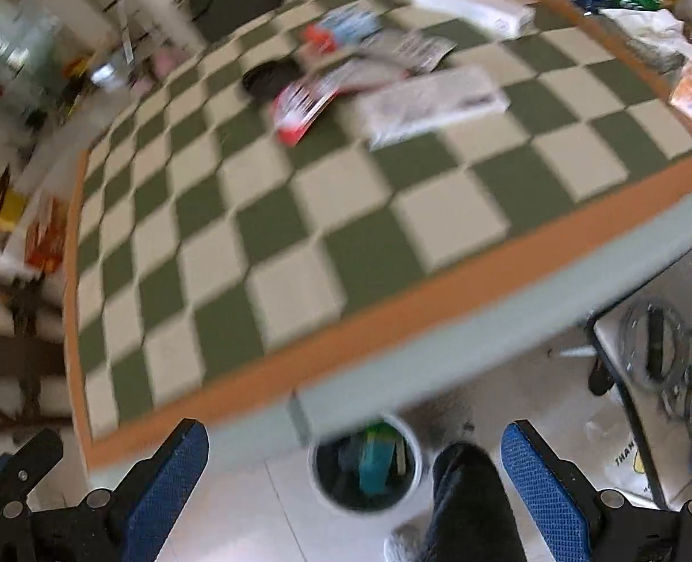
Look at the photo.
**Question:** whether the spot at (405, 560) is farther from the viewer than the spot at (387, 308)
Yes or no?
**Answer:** Yes.

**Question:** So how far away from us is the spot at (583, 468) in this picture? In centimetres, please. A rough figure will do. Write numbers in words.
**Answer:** Seventy-two centimetres.

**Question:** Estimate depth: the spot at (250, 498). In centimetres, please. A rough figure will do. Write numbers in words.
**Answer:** Ninety-seven centimetres.

